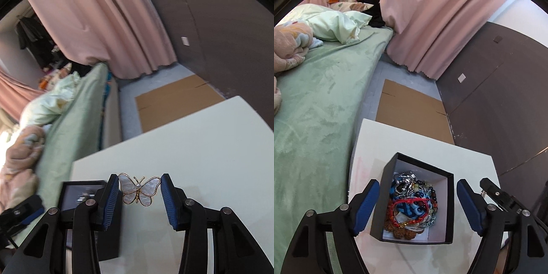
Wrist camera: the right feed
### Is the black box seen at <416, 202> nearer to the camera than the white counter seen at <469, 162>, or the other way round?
the black box

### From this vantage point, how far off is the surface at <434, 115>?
117.3cm

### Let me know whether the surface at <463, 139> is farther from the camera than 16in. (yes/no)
yes

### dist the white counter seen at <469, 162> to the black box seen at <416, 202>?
22.5cm

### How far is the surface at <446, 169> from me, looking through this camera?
27.6cm

